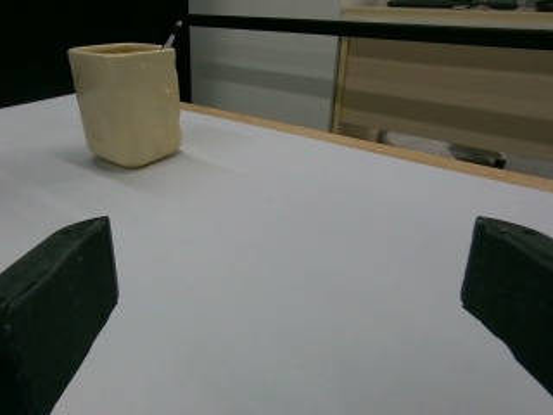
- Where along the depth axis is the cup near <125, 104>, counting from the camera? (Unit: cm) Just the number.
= 33.6
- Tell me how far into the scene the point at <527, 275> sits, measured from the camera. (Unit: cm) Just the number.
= 7.1
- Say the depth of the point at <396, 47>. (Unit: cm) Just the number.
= 135.2
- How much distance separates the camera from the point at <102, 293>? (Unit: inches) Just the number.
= 3.3
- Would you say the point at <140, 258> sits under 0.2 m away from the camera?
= nope
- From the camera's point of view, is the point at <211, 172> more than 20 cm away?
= yep
